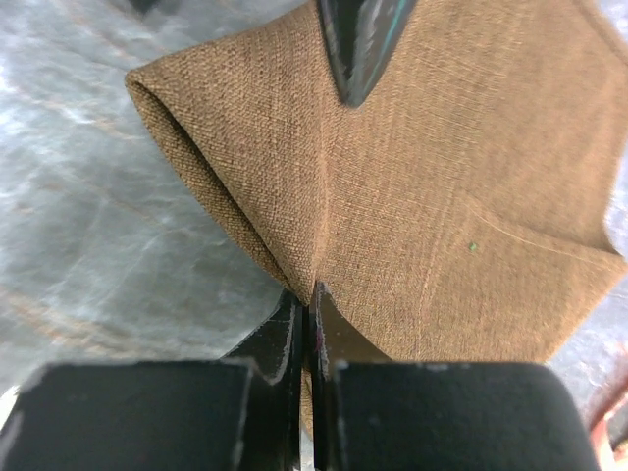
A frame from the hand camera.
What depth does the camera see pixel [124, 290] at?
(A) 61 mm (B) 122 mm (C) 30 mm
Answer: (B)
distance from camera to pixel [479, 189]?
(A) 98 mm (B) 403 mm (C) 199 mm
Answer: (C)
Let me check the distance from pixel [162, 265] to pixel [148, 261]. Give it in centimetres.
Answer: 0.5 cm
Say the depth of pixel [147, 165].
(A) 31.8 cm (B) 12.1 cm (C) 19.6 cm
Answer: (B)
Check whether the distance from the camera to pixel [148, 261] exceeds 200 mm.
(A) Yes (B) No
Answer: (B)
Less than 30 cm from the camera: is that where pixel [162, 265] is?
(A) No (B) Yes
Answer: (B)
